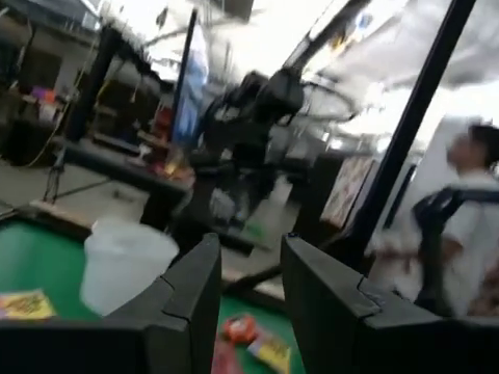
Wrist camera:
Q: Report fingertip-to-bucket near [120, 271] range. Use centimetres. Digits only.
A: 42.5
